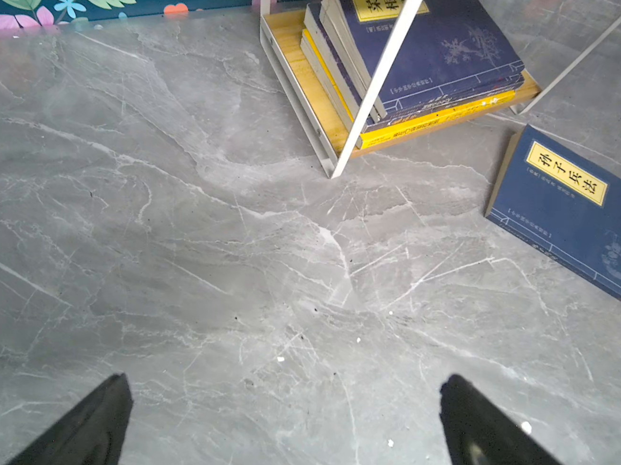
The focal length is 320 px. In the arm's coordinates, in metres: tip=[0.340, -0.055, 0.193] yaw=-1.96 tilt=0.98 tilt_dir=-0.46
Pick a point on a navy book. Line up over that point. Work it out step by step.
Navy book: at (456, 56)
Where the gripper would land: (259, 400)
Offset right in the image ≈ 0.181 m
Offset up in the image ≈ 0.280 m
Image right, in the arm's axes = (cos(yaw), sin(yaw)) = (cos(-1.96), sin(-1.96)) = (-0.379, -0.925)
Image up, in the arm's axes = (-sin(yaw), cos(yaw)) = (0.925, -0.379)
Move = offset right * image right + offset up * image up = 0.181 * (-0.379, -0.925) + 0.280 * (0.925, -0.379) = (0.190, -0.274) m
Goal = tip + move = (0.340, -0.055) + (0.190, -0.274) = (0.530, -0.329) m
Distance to move = sqrt(0.190^2 + (-0.274)^2) = 0.333 m
Already lined up (within 0.02 m)? 0.333 >= 0.02, so no
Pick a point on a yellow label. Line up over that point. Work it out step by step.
Yellow label: at (544, 158)
Where the gripper would land: (259, 400)
Offset right in the image ≈ 0.327 m
Offset up in the image ≈ 0.231 m
Image right, in the arm's axes = (cos(yaw), sin(yaw)) = (cos(-1.96), sin(-1.96)) = (-0.379, -0.925)
Image up, in the arm's axes = (-sin(yaw), cos(yaw)) = (0.925, -0.379)
Move = offset right * image right + offset up * image up = 0.327 * (-0.379, -0.925) + 0.231 * (0.925, -0.379) = (0.090, -0.390) m
Goal = tip + move = (0.340, -0.055) + (0.090, -0.390) = (0.430, -0.445) m
Distance to move = sqrt(0.090^2 + (-0.390)^2) = 0.400 m
Already lined up (within 0.02 m)? 0.400 >= 0.02, so no
